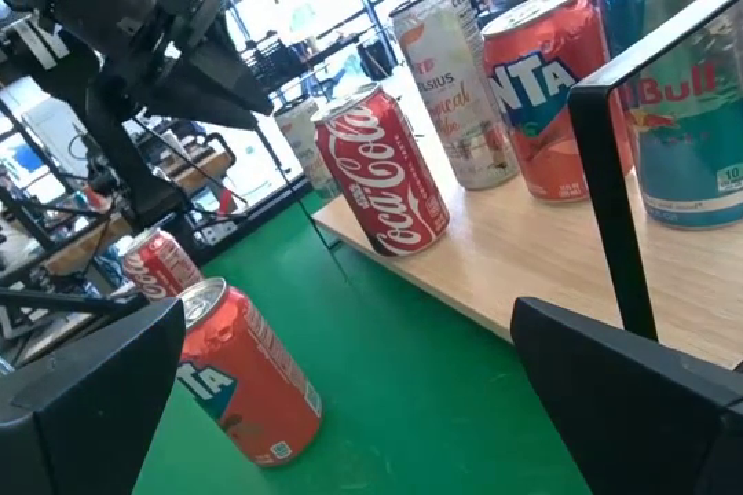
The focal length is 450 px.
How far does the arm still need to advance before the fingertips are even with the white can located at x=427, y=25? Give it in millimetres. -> Roughly 244 millimetres.
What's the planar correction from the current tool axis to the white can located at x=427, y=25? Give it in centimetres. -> Move 6.6 centimetres right and 9.2 centimetres up.
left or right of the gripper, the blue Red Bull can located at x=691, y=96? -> Hmm, right.
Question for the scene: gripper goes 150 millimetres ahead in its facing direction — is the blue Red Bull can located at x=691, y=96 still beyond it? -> no
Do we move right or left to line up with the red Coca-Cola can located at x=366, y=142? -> Right!
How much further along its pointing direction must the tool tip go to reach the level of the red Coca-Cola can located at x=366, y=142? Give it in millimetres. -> 208 millimetres from the fingertips.
